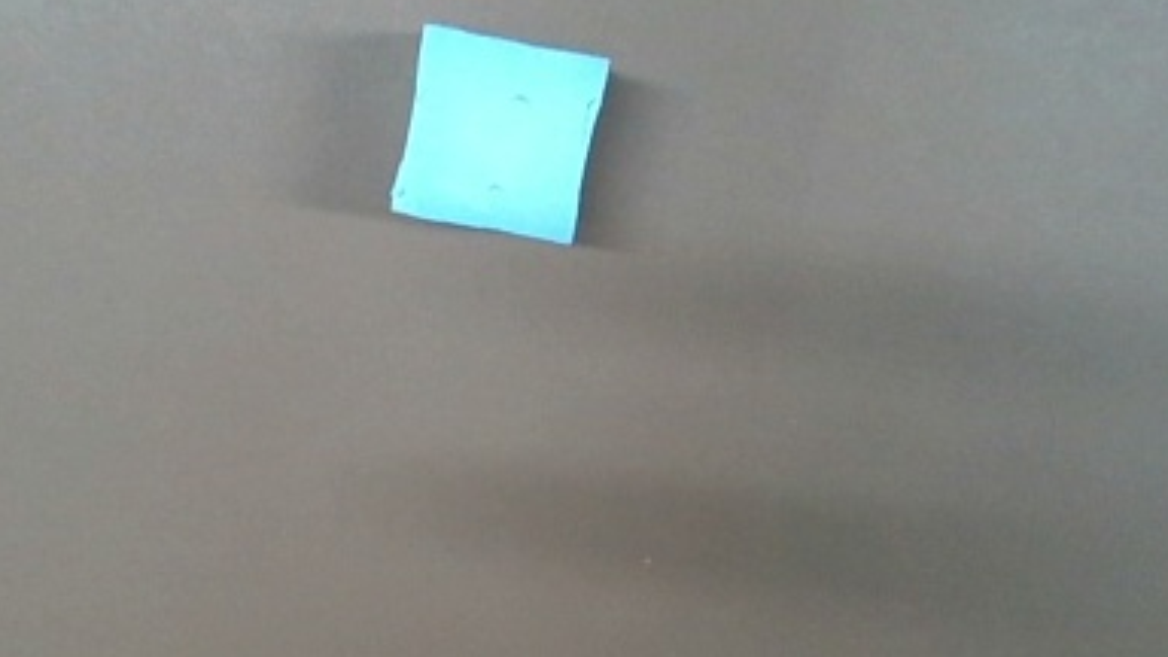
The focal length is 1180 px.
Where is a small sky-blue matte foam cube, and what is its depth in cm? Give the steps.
Position in the image: (503, 111)
Endpoints: (481, 227), (517, 45)
Size in pixels = sqrt((517 - 481)^2 + (227 - 45)^2) = 186 px
Real size ≈ 5.8 cm
Distance from the camera = focal length * real size / size in pixels = 1180 * 5.8 / 186 = 36.8 cm
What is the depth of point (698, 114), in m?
0.427
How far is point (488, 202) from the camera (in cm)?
38.1
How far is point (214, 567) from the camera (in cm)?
47.9
